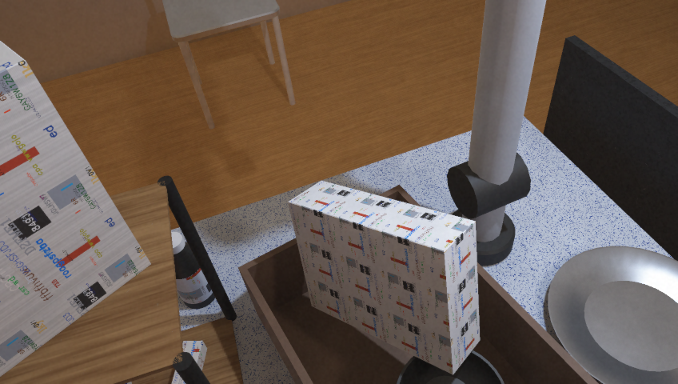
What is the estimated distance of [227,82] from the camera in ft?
8.42

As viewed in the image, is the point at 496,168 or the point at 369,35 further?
the point at 369,35

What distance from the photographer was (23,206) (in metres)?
0.37

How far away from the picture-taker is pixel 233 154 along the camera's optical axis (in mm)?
2180

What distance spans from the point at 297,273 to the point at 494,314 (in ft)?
0.90

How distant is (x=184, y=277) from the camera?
2.401 feet

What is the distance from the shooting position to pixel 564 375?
0.57 metres

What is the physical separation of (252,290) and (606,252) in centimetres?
51.7

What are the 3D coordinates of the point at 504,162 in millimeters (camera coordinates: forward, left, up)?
(663, -212, 38)

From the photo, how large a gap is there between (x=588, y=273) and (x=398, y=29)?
2.22m

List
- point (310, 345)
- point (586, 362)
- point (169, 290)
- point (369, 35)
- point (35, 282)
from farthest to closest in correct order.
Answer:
1. point (369, 35)
2. point (310, 345)
3. point (586, 362)
4. point (169, 290)
5. point (35, 282)

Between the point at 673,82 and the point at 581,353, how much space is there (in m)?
2.02

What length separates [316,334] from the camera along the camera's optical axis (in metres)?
0.74

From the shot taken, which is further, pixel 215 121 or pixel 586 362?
pixel 215 121

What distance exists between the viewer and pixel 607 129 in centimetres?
92.2

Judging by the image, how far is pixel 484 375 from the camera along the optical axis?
58.9 cm

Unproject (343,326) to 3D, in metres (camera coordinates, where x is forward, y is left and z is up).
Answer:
(0.742, -0.006, -0.193)
